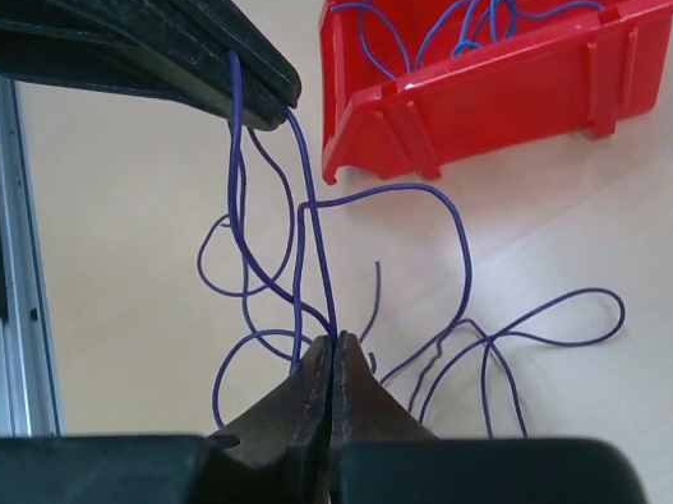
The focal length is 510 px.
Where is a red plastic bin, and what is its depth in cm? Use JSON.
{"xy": [577, 69], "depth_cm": 21.2}
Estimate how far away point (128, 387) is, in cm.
32.6
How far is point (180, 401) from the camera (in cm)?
30.6
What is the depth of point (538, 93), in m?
0.228
